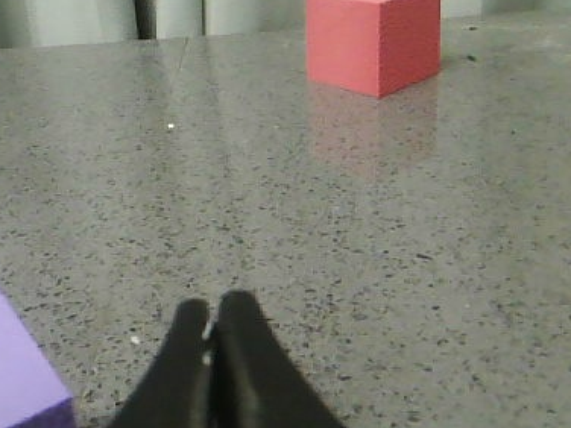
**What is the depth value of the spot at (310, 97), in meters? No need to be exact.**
0.47 m.

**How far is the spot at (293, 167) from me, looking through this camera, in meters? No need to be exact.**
0.38 m.

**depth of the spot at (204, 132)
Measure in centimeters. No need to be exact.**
43 cm.

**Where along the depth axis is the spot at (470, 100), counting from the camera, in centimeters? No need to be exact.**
45 cm.

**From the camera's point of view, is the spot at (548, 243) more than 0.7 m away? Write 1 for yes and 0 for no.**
0

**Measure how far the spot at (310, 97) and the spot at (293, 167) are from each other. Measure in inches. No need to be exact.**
4 in.

